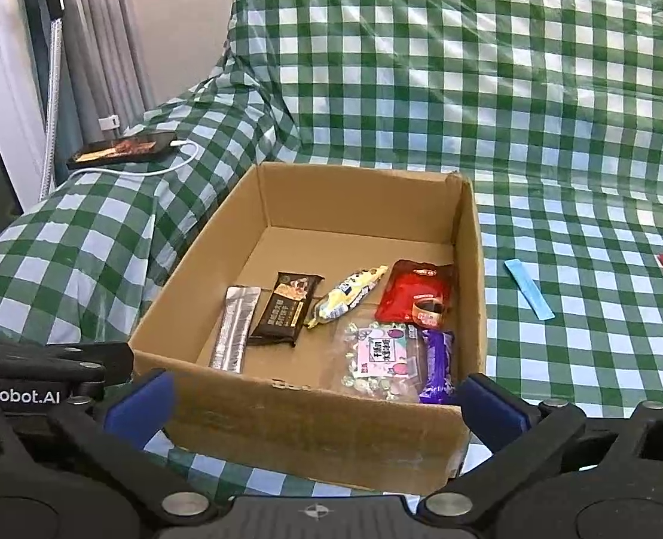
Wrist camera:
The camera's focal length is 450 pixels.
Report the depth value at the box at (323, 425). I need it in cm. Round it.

32 cm.

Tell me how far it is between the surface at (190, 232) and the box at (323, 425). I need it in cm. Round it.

36 cm.

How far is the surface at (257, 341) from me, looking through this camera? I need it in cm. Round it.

47 cm.

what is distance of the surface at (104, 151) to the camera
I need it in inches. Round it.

22 in.

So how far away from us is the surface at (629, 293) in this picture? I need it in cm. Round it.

52 cm.

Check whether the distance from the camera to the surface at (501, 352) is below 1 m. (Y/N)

Y.

